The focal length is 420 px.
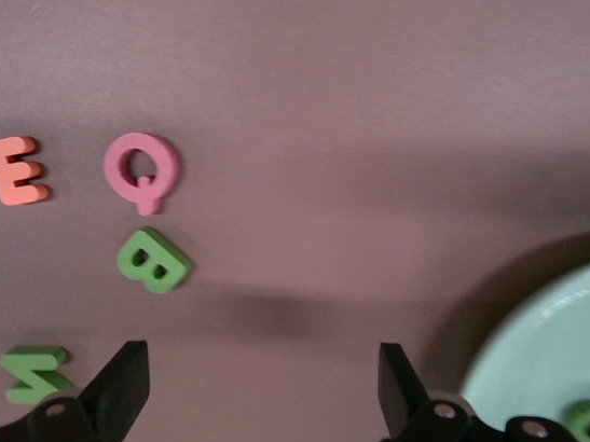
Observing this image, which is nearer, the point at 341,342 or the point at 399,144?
the point at 399,144

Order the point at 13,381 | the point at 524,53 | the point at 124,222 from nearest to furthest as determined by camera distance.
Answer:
1. the point at 524,53
2. the point at 124,222
3. the point at 13,381

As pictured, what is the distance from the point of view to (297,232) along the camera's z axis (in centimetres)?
20.6

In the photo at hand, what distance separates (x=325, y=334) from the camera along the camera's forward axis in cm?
21.9

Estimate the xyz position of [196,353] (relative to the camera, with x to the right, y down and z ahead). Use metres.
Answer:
(-0.052, 0.071, 0.224)

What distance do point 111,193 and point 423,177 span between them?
15.2 cm

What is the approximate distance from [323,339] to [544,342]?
0.109 metres

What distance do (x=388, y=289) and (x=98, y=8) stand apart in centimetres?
19.1

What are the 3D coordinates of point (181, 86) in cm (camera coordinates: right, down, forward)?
(-5.3, -6.2, 19.1)

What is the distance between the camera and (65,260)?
21.4cm

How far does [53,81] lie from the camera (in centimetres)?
19.3

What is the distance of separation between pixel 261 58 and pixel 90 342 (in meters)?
0.173

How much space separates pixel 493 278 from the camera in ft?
0.682

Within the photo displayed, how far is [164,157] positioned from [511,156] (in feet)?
0.528

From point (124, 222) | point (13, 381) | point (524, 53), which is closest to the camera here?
point (524, 53)

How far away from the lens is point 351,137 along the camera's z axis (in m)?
0.194

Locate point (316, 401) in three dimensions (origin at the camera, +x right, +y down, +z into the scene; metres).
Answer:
(0.012, 0.098, 0.228)

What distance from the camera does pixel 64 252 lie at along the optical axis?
21.3 centimetres

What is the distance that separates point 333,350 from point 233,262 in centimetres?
7.0

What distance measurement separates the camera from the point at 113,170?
19.3cm

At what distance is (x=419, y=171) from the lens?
0.646 ft

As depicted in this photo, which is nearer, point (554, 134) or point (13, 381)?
point (554, 134)
